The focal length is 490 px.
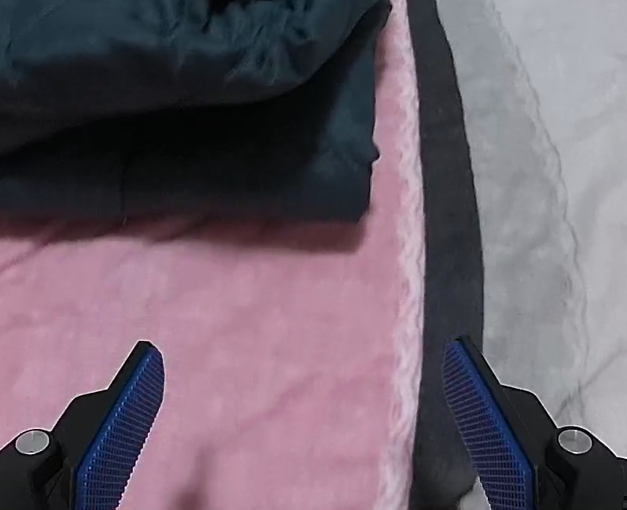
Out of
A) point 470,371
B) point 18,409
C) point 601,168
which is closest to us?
point 470,371

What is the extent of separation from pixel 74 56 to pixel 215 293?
126 mm

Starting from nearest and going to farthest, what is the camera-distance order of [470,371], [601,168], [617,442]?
[470,371] < [617,442] < [601,168]

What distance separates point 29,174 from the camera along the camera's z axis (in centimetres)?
21.4

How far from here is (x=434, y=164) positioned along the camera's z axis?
258mm

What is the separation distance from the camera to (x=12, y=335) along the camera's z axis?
0.214m

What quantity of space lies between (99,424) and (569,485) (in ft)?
0.282

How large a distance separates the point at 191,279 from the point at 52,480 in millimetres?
165

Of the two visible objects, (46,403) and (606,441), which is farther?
(46,403)

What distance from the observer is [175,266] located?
0.233 metres

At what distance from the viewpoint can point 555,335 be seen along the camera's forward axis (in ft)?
0.659

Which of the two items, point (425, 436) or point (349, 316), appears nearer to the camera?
point (425, 436)

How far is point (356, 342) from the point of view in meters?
0.212

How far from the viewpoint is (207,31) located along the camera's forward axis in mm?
167

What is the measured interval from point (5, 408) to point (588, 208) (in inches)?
12.70

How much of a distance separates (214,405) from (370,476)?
73mm

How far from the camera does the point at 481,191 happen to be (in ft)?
0.808

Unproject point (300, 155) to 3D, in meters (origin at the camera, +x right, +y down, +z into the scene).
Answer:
(-0.006, -0.043, 0.205)

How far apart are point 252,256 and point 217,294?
2.6cm

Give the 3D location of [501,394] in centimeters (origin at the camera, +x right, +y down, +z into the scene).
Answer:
(3.9, 2.9, 9.1)

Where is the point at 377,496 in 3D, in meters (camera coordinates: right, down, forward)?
(0.025, 0.095, 0.171)

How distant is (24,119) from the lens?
186 mm

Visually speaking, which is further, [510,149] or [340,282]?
[510,149]
